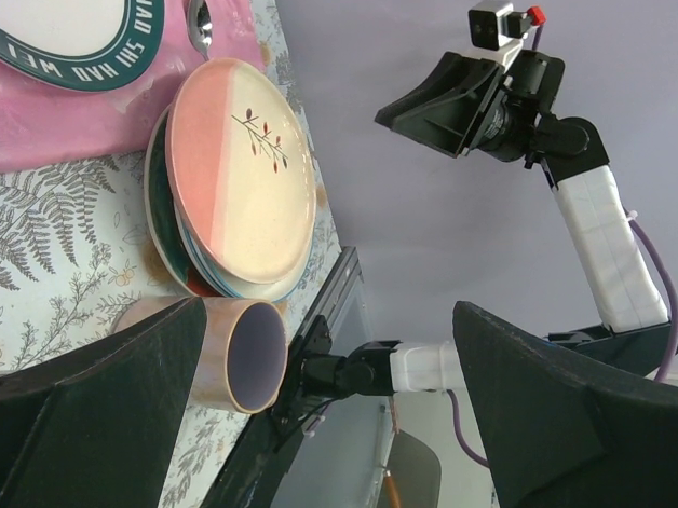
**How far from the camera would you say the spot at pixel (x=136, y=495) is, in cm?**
9.8 cm

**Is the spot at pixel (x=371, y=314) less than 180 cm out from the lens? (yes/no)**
yes

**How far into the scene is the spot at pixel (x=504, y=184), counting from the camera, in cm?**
67.0 cm

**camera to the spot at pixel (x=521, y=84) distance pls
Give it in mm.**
452 mm

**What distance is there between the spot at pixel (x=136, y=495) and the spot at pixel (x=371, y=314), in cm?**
83.0 cm

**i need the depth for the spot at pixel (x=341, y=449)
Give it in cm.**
77.5 cm

